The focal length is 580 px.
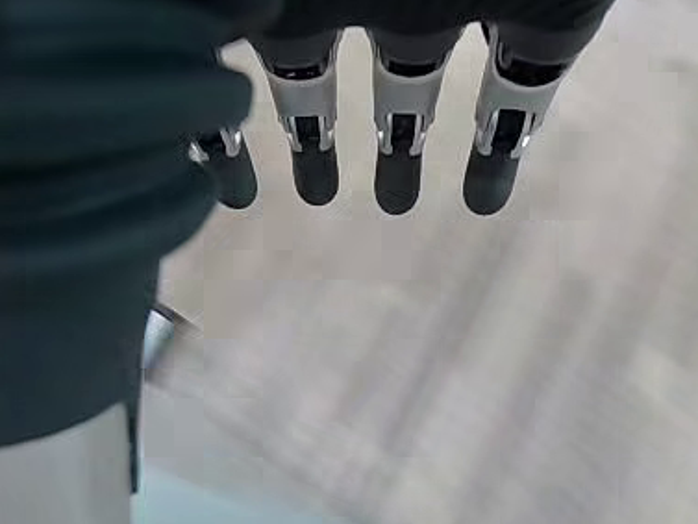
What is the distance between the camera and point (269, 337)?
87.4cm

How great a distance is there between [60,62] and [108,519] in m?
0.048

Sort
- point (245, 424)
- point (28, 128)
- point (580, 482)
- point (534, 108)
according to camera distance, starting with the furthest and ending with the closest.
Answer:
point (245, 424), point (580, 482), point (534, 108), point (28, 128)

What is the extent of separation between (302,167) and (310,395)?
2.091 feet

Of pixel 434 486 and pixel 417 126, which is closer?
pixel 417 126

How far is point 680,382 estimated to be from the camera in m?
0.596

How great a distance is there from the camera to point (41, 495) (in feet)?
0.184

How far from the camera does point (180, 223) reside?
0.063 meters

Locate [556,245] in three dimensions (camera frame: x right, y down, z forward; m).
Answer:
(0.259, -0.019, 0.737)

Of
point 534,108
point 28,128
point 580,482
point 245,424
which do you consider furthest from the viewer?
point 245,424

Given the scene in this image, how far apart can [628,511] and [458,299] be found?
31.9 centimetres

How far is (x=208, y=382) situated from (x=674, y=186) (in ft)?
2.245

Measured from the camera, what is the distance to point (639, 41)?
83.5 cm

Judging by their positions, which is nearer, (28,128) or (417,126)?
(28,128)

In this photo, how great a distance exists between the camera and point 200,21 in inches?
2.26

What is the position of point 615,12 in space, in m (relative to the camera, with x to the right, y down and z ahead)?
(0.378, -0.349, 0.881)

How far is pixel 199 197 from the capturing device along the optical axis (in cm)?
6.6

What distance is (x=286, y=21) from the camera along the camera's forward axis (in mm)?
86

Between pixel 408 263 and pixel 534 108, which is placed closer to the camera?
pixel 534 108

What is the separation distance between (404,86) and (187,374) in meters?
0.841

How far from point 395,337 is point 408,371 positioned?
0.054m

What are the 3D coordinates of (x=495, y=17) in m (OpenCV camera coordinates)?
(0.020, -0.034, 0.087)

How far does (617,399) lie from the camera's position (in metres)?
0.613
